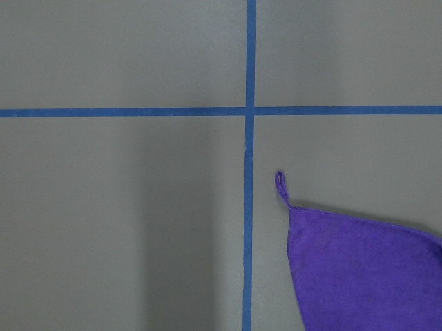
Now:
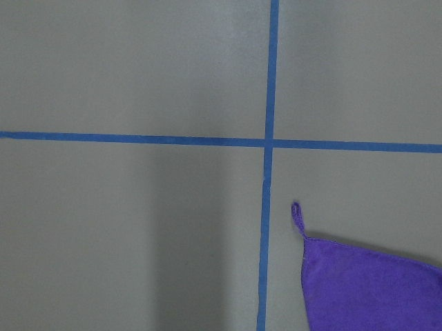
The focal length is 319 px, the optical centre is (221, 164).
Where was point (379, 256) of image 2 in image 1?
[367, 223]
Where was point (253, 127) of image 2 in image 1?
[233, 94]
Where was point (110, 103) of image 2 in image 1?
[83, 75]
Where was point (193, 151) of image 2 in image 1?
[171, 122]
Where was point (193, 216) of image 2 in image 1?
[173, 190]
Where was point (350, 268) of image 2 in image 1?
[337, 237]
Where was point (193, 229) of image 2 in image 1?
[174, 204]
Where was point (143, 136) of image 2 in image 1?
[118, 109]
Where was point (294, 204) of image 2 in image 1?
[278, 173]
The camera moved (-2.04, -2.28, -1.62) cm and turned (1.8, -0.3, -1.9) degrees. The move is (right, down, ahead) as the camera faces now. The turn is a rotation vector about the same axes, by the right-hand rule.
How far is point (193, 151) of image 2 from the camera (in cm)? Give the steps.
Same point in image 1: (171, 122)
Lens distortion: small
Without the rotation = (171, 122) rotated by (-1.8, 0.3, 1.9) degrees = (174, 131)
Disparity in y = 131 − 151 = -20 px
Pixels from centre = 131 − 164 = -33 px
Depth = (focal length × move down − pixels from centre × move ahead) / disparity = (319 × (-2.28) − (-33) × (-1.62)) / (-20) = (-727.32 − 53.46) / (-20) = -780.78 / (-20) = 39.0 cm
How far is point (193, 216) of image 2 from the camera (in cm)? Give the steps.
Same point in image 1: (173, 190)
Lens distortion: small
Without the rotation = (173, 190) rotated by (-1.8, 0.3, 1.9) degrees = (174, 199)
Disparity in x = 174 − 193 = -19 px
Pixels from centre = 174 − 221 = -47 px
Depth = (focal length × move right − pixels from centre × move ahead) / disparity = (319 × (-2.04) − (-47) × (-1.62)) / (-19) = (-650.76 − 76.14) / (-19) = -726.9 / (-19) = 38.3 cm
